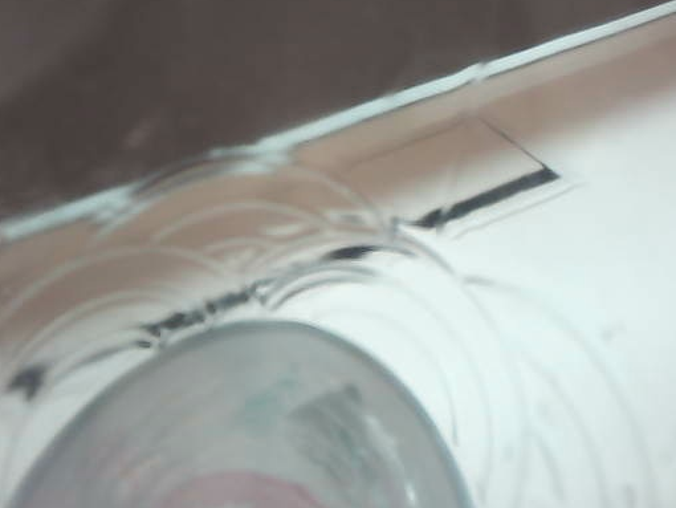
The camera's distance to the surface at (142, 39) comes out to 369 mm.
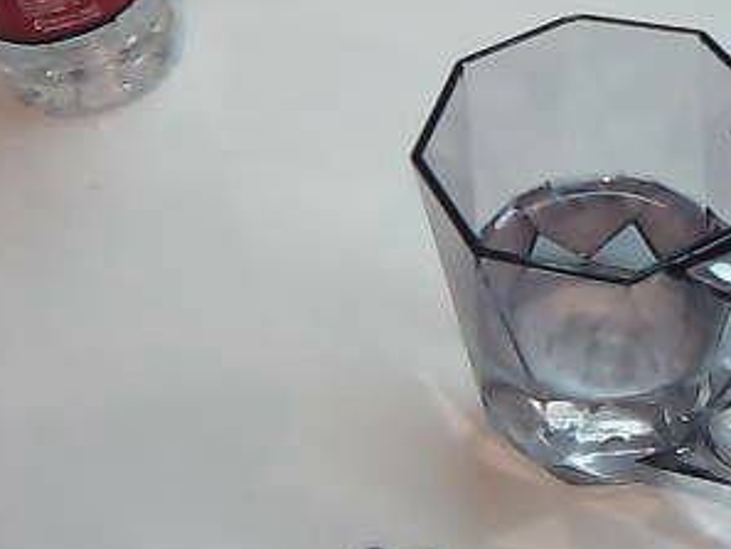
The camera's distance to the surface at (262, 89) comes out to 416 mm.
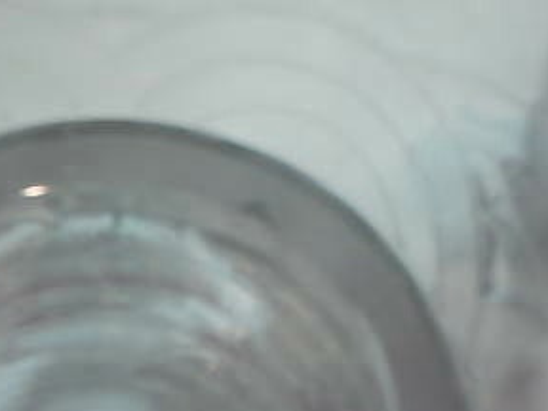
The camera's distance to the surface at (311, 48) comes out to 334 mm.
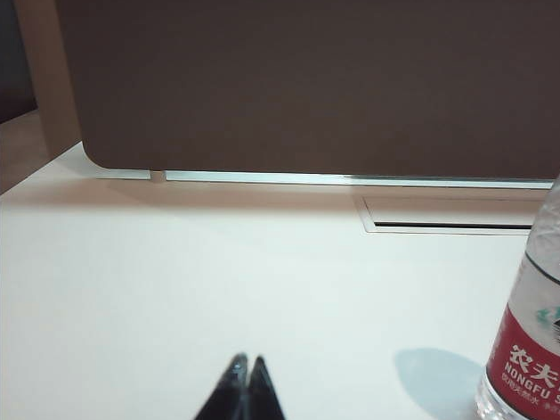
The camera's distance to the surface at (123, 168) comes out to 638 mm.
